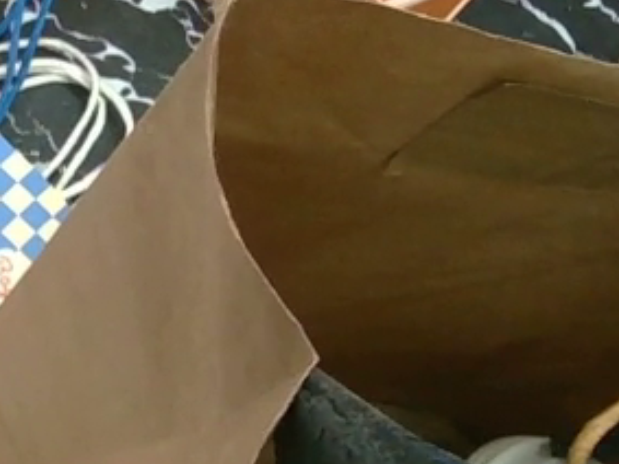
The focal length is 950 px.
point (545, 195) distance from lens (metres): 0.258
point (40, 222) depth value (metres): 0.429
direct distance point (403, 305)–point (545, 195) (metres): 0.078
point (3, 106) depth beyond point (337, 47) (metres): 0.260
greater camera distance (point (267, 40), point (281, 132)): point (281, 132)
